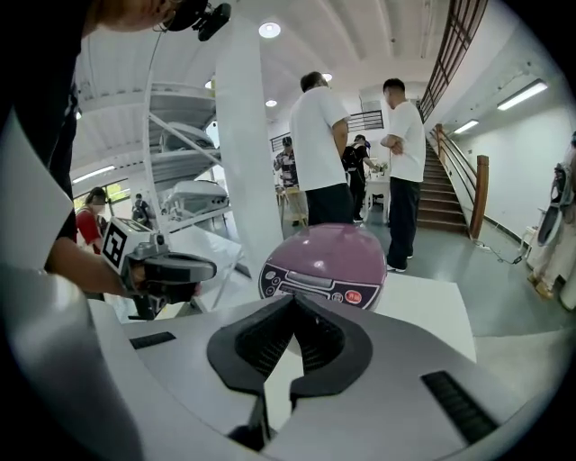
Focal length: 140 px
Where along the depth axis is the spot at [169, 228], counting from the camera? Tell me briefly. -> Depth: 60.9cm.
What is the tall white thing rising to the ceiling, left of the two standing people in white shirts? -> It is a white structural pillar.
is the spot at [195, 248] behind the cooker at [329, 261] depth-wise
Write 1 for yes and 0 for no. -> 1
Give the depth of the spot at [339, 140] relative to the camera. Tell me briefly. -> It's about 71.0cm away.
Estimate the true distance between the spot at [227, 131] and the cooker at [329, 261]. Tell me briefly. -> I get 88.9cm.
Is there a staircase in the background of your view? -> Yes, there is.
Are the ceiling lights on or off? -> They are on.
